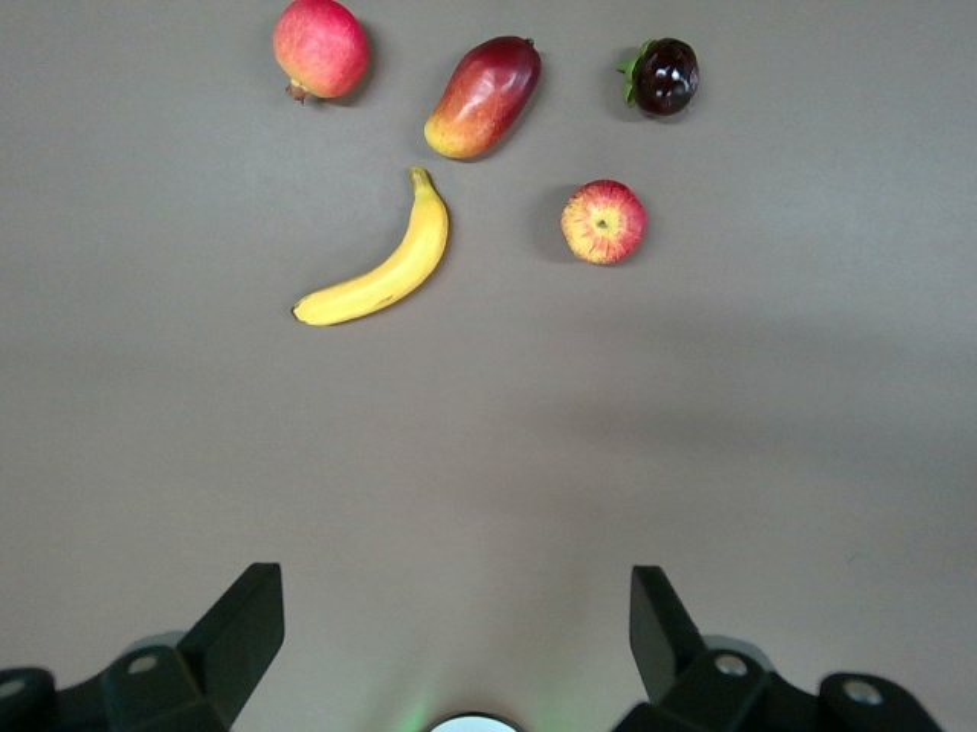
Input: For my lab report, what is the width of the mango-like fruit?
Output: Somewhere near 2.7 inches.
Input: Tell me how wide the apple at (605, 220) is.
Output: That'd be about 2.9 inches.
Input: If you measured straight from the mango-like fruit at (490, 87) to the banana at (374, 290) with a ruler, what would you get?
Output: Somewhere around 8.2 inches.
Input: How long would a straight line from the pomegranate at (321, 44) to the apple at (605, 220) be?
Output: approx 11.2 inches
